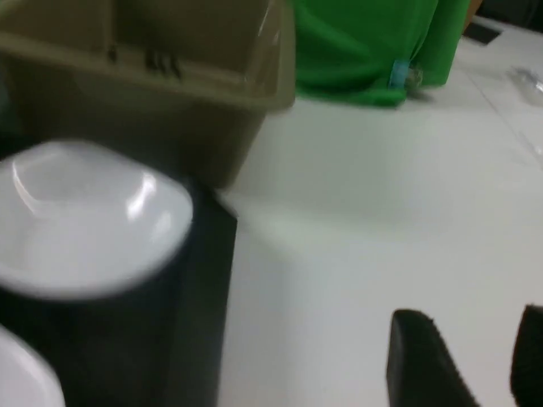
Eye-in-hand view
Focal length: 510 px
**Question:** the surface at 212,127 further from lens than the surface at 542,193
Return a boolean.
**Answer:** false

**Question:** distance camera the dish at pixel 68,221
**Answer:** 33.6 cm

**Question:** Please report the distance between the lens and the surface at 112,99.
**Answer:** 36.3 cm

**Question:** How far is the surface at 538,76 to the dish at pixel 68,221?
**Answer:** 85.0 cm

